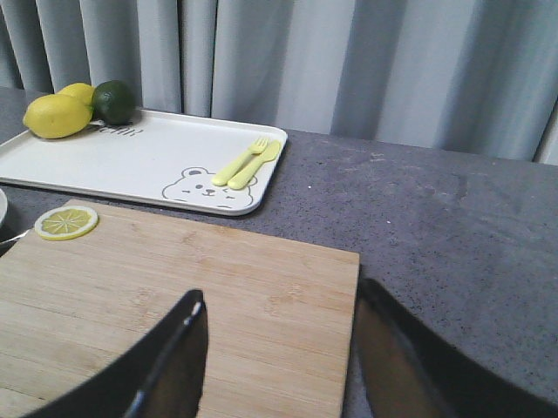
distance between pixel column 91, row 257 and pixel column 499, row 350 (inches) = 14.4
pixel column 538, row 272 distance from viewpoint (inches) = 17.8
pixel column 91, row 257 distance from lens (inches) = 15.9
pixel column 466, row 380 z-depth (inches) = 2.7
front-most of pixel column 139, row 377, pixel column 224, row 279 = pixel column 139, row 377
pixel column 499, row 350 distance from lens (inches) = 14.2
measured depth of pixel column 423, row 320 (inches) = 15.1
